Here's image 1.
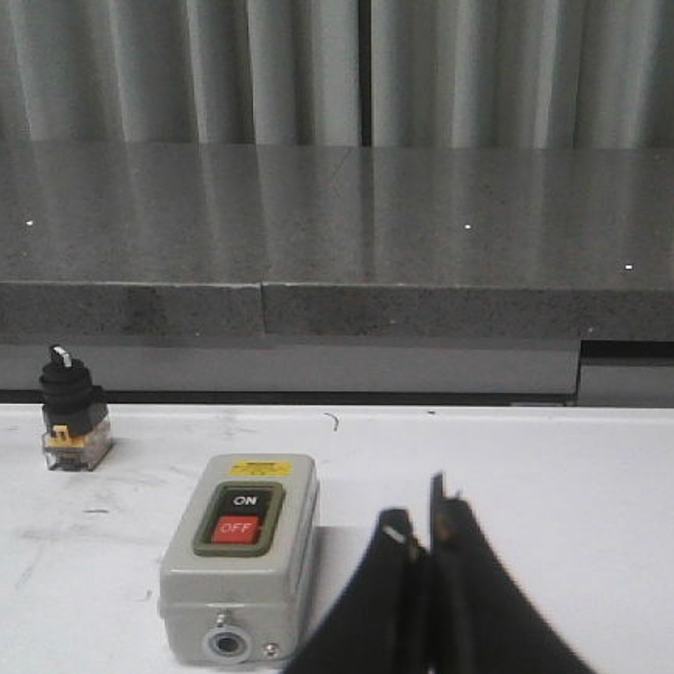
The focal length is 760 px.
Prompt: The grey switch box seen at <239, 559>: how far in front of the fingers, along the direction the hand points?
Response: 6.8 inches.

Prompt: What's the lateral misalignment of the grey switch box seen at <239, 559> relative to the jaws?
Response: Left 3.0 inches.

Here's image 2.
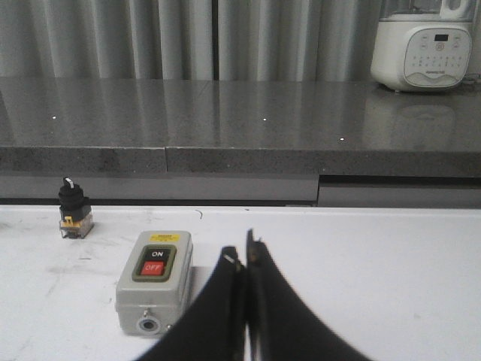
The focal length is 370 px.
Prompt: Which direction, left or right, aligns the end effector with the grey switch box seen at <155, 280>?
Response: Left.

